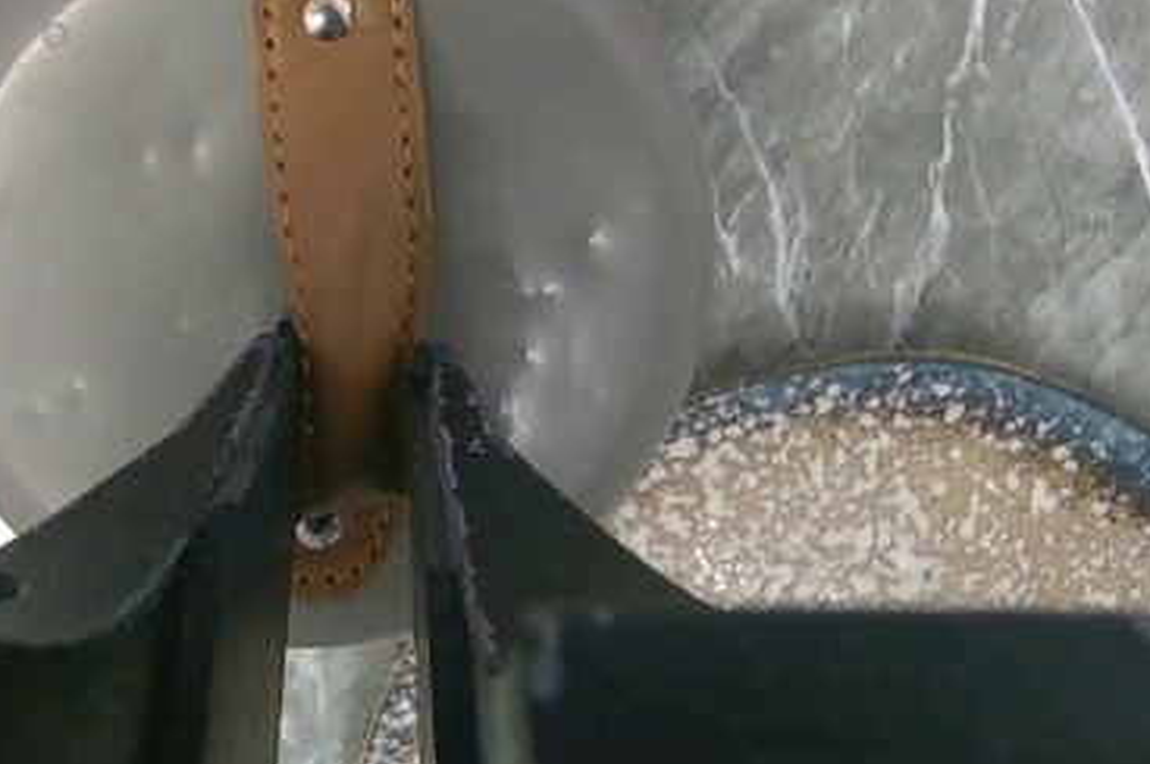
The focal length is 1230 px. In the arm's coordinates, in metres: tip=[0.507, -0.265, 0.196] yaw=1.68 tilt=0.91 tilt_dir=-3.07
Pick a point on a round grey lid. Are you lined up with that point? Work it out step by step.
Round grey lid: pixel (89, 252)
Going straight down, the gripper lands at: (360, 366)
Offset right in the picture ≈ -0.034 m
Offset up in the picture ≈ 0.013 m
Picture right, in the arm's axes = (cos(yaw), sin(yaw)) = (cos(1.68), sin(1.68)) = (-0.109, 0.994)
Picture up, in the arm's axes = (-sin(yaw), cos(yaw)) = (-0.994, -0.109)
Move = offset right * picture right + offset up * picture up = -0.034 * (-0.109, 0.994) + 0.013 * (-0.994, -0.109) = (-0.009, -0.035) m
Target = tip + move = (0.507, -0.265) + (-0.009, -0.035) = (0.498, -0.300) m
Distance to move = sqrt((-0.009)^2 + (-0.035)^2) = 0.036 m
Lined up (within 0.02 m)? 0.036 >= 0.02, so no
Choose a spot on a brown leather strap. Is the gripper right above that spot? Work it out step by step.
Brown leather strap: pixel (339, 89)
Going straight down, the gripper lands at: (360, 366)
Offset right in the picture ≈ -0.003 m
Offset up in the picture ≈ 0.033 m
Picture right, in the arm's axes = (cos(yaw), sin(yaw)) = (cos(1.68), sin(1.68)) = (-0.109, 0.994)
Picture up, in the arm's axes = (-sin(yaw), cos(yaw)) = (-0.994, -0.109)
Move = offset right * picture right + offset up * picture up = -0.003 * (-0.109, 0.994) + 0.033 * (-0.994, -0.109) = (-0.032, -0.007) m
Target = tip + move = (0.507, -0.265) + (-0.032, -0.007) = (0.475, -0.272) m
Distance to move = sqrt((-0.032)^2 + (-0.007)^2) = 0.033 m
Lined up (within 0.02 m)? 0.033 >= 0.02, so no
